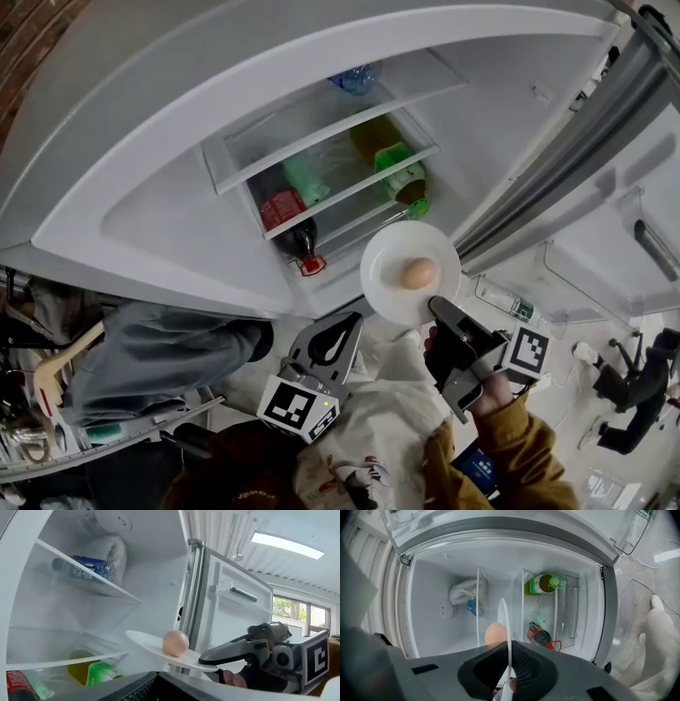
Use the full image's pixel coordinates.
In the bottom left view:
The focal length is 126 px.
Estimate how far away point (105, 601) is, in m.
0.544
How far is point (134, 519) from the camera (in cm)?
32.7
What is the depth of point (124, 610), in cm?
50.4
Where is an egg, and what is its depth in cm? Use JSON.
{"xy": [176, 642], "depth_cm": 17.6}
